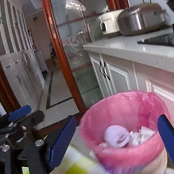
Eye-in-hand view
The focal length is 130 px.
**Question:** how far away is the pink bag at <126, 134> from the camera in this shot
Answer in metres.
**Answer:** roughly 0.401 metres

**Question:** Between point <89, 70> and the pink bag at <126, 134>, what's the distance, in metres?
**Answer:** roughly 1.074 metres

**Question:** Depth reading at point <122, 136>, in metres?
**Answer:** roughly 0.394 metres

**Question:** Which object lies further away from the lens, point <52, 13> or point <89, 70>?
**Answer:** point <89, 70>

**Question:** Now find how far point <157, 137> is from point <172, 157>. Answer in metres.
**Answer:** roughly 0.182 metres

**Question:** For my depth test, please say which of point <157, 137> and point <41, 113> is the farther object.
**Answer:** point <157, 137>

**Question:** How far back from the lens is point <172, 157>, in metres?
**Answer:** roughly 0.064 metres

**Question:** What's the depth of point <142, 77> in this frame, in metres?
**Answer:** roughly 0.427 metres

